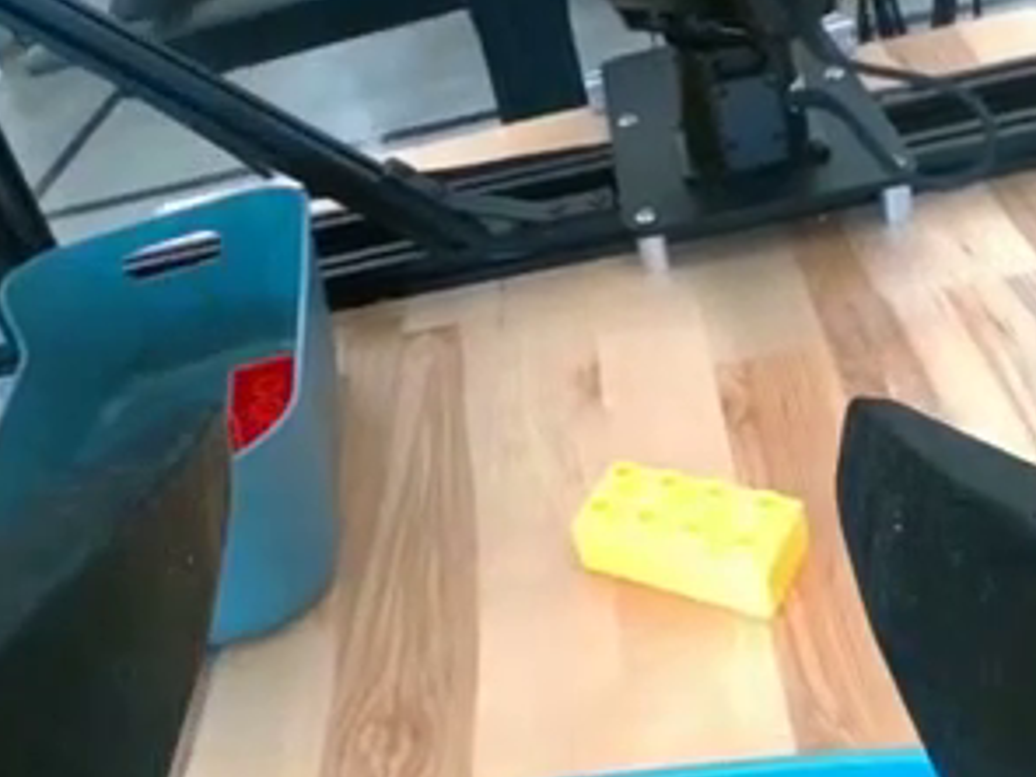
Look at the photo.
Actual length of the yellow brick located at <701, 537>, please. 3 inches
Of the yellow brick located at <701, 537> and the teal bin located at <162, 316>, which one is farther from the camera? The teal bin
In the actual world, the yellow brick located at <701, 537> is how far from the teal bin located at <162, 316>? 11 inches
